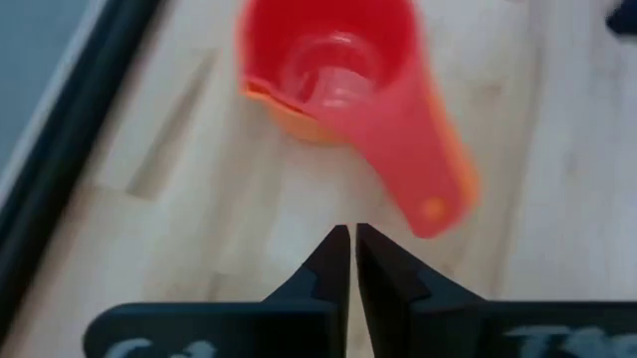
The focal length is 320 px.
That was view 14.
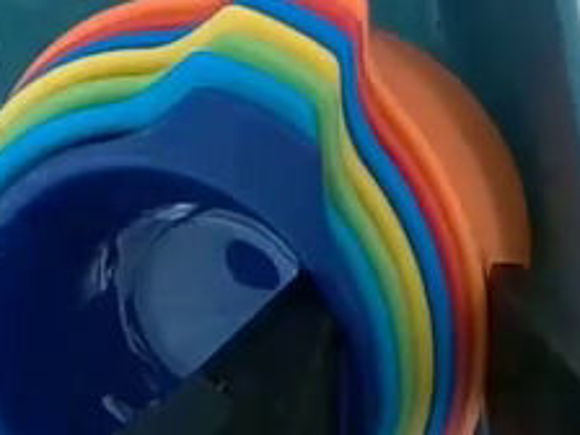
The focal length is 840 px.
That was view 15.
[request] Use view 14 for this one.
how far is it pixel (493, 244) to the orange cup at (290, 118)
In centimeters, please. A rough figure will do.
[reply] 13 centimetres
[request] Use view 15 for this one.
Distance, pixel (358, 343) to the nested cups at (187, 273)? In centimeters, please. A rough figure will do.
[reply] It comes to 3 centimetres.
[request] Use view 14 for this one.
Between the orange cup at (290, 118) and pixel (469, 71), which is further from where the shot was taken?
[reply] Probably pixel (469, 71).
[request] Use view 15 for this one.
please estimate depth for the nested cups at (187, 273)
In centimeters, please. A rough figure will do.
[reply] The nested cups at (187, 273) sits about 12 centimetres away.
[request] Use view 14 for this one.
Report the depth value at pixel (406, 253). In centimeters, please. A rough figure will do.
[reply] Around 8 centimetres.
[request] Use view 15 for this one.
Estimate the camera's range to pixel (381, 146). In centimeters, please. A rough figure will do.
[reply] It's about 10 centimetres away.
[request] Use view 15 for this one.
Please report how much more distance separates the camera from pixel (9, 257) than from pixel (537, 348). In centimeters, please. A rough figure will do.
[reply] Estimated 3 centimetres.
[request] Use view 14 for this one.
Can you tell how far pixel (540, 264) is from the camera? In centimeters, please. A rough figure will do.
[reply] 18 centimetres from the camera.
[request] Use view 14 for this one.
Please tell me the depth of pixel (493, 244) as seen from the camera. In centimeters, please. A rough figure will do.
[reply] Roughly 18 centimetres.
